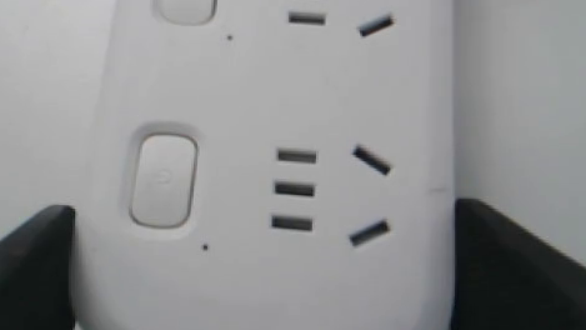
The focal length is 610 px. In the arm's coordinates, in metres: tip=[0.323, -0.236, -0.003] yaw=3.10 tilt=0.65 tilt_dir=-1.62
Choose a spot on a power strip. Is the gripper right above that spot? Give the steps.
Power strip: pixel (271, 86)
Where the gripper would land: (263, 275)
Error right in the picture ≈ 0.001 m
Error up in the picture ≈ 0.032 m
Picture right, in the arm's axes = (cos(yaw), sin(yaw)) = (cos(3.10), sin(3.10)) = (-0.999, 0.042)
Picture up, in the arm's axes = (-sin(yaw), cos(yaw)) = (-0.042, -0.999)
Move = error right * picture right + error up * picture up = 0.001 * (-0.999, 0.042) + 0.032 * (-0.042, -0.999) = (-0.002, -0.032) m
Goal = tip + move = (0.323, -0.236) + (-0.002, -0.032) = (0.321, -0.268) m
Distance to move = sqrt((-0.002)^2 + (-0.032)^2) = 0.032 m
Lined up (within 0.02 m)? 0.032 >= 0.02, so no
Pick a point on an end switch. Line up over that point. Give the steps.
End switch: pixel (165, 178)
Where the gripper would land: (263, 275)
Error right in the picture ≈ -0.018 m
Error up in the picture ≈ 0.015 m
Picture right, in the arm's axes = (cos(yaw), sin(yaw)) = (cos(3.10), sin(3.10)) = (-0.999, 0.042)
Picture up, in the arm's axes = (-sin(yaw), cos(yaw)) = (-0.042, -0.999)
Move = error right * picture right + error up * picture up = -0.018 * (-0.999, 0.042) + 0.015 * (-0.042, -0.999) = (0.017, -0.016) m
Goal = tip + move = (0.323, -0.236) + (0.017, -0.016) = (0.340, -0.252) m
Distance to move = sqrt(0.017^2 + (-0.016)^2) = 0.023 m
Lined up to begin with (within 0.02 m)? 0.023 >= 0.02, so no
